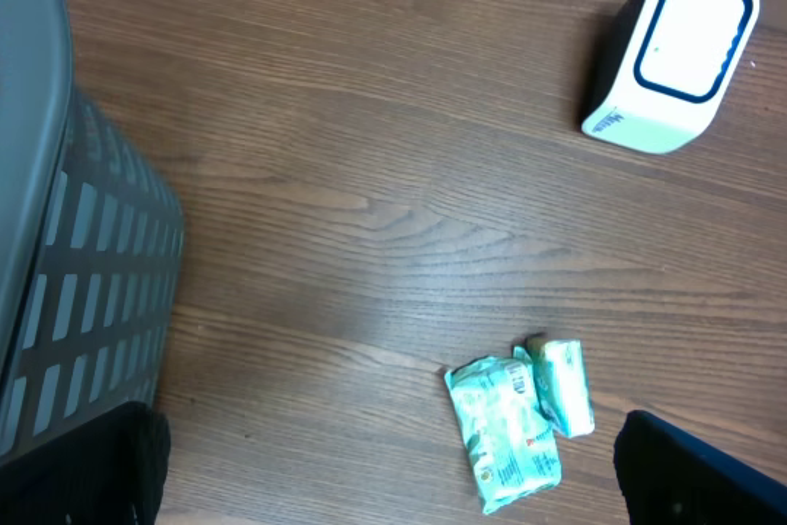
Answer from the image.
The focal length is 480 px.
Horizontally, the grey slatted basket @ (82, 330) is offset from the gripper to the left.
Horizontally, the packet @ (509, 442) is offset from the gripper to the right.
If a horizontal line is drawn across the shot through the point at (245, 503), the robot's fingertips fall above it.
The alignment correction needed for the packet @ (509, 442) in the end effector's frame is 10 cm right and 23 cm down.
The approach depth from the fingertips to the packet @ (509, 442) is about 21 cm.
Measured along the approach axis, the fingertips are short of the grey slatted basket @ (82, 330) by 10 cm.
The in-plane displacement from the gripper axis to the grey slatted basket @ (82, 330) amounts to 13 cm left and 4 cm down.
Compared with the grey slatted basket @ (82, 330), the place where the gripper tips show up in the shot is lower.
